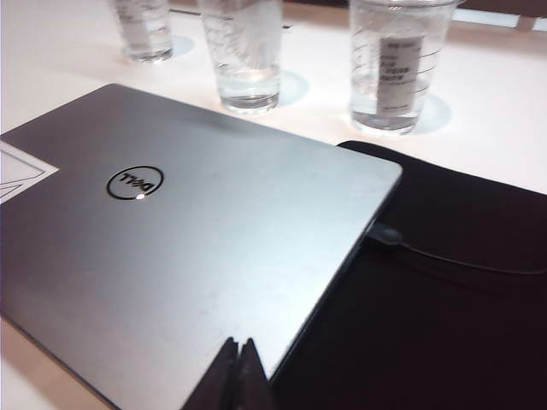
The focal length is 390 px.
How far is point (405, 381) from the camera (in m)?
0.187
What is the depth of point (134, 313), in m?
0.200
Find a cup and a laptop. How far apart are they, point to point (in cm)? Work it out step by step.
Cup: at (242, 29), depth ≈ 34.4 cm
Laptop: at (189, 226), depth ≈ 24.6 cm
Gap across the image ≈ 17.0 cm
Depth gap = 34.4 - 24.6 = 9.8 cm
Straight-line distance = √(gap across the image² + depth gap²) = √(17.0² + 9.8²) = 19.6 cm
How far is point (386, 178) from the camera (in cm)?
27.7
